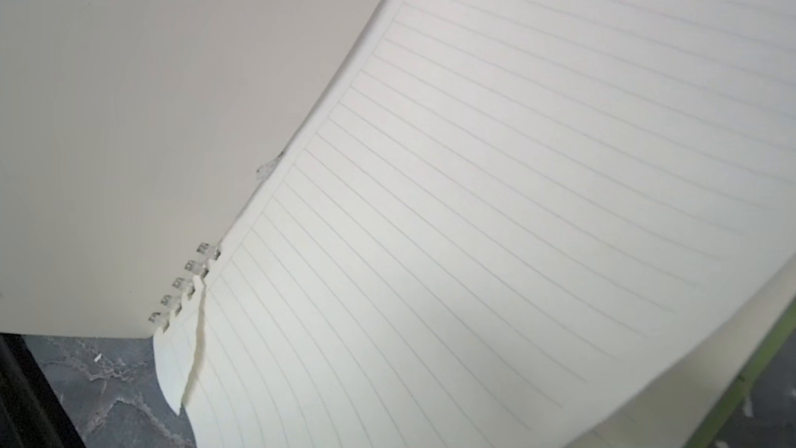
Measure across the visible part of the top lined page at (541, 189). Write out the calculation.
Actual size ~ 15.9 cm
Opposite edges: (358, 50), (719, 325)
Apparent size = sqrt((719 - 358)**2 + (325 - 50)**2) = 454 px
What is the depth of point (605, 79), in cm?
16.1
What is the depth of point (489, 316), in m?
0.16
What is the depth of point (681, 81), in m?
0.15
